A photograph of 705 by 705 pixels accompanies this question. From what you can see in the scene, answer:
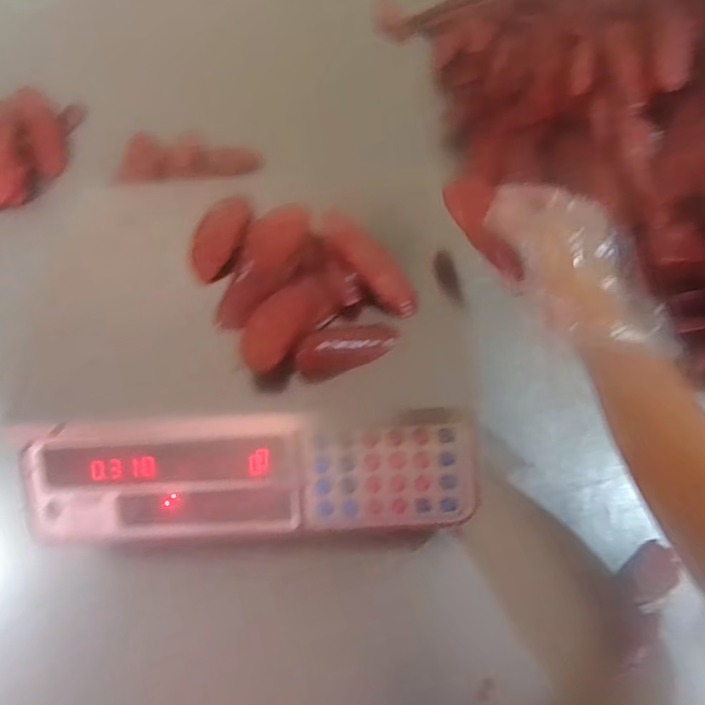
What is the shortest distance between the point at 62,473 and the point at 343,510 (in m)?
0.221

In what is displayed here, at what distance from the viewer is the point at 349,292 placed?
44.4cm

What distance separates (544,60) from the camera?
561 mm

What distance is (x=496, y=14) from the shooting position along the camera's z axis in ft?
2.193

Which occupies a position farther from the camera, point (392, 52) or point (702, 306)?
point (392, 52)

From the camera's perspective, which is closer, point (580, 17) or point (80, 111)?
point (580, 17)

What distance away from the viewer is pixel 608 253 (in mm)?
367

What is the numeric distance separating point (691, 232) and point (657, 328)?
22.2 centimetres

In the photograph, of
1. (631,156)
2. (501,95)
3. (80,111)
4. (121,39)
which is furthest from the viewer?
(121,39)

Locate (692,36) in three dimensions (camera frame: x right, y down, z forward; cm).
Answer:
(29.7, -27.6, 49.4)

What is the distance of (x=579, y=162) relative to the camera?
544mm

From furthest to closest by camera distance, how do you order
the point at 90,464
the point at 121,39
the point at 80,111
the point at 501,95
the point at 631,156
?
the point at 121,39, the point at 80,111, the point at 501,95, the point at 631,156, the point at 90,464

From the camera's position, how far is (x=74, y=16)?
1.211 m

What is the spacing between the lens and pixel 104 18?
1210 millimetres

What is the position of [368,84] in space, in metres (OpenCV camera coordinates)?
(0.022, -0.373, 0.787)

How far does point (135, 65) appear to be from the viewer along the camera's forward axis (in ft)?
4.137

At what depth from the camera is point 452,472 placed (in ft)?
1.419

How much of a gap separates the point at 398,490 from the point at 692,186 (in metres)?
0.366

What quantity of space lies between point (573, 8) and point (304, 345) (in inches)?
17.86

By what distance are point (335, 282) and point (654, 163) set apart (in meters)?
0.312

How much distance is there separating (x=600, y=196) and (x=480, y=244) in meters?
0.179

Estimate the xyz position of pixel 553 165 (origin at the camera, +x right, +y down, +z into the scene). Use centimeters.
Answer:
(20.2, -18.9, 57.1)

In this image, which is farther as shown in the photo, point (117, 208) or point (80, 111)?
point (80, 111)
